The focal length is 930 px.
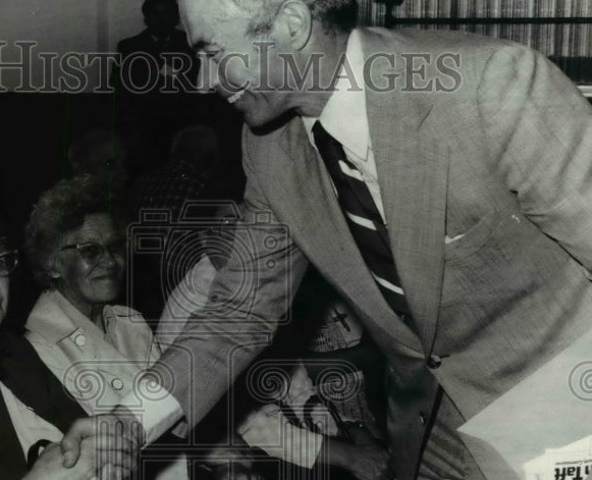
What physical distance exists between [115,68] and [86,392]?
1.51 metres

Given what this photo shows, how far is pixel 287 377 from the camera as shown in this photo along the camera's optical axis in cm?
247

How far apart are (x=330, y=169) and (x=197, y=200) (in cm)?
174

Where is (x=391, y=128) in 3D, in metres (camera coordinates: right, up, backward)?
(0.13, 0.15, -1.29)

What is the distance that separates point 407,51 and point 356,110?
12cm

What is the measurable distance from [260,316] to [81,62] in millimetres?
1656

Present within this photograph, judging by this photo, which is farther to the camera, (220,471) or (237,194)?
(237,194)

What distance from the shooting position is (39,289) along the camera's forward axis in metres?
2.34

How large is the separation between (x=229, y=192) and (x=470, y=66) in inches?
88.0

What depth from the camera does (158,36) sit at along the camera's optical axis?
3.15 metres

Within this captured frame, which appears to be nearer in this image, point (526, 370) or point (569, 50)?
point (526, 370)

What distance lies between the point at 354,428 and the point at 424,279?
1265 millimetres

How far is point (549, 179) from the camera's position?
1.20 metres

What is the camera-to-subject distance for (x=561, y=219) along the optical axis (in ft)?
3.96

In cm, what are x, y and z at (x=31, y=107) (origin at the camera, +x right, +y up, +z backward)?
(-111, 55, -385)

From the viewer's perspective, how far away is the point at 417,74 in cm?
127

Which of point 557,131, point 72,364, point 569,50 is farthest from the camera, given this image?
point 569,50

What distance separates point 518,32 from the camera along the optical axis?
470 centimetres

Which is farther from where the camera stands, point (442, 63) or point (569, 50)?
point (569, 50)

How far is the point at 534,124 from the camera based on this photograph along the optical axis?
1.19 meters

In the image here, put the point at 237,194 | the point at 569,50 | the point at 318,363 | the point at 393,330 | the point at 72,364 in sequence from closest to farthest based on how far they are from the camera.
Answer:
1. the point at 393,330
2. the point at 72,364
3. the point at 318,363
4. the point at 237,194
5. the point at 569,50

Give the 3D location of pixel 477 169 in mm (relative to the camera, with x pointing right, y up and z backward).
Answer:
(237, 91, -1259)

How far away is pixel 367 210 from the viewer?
56.3 inches
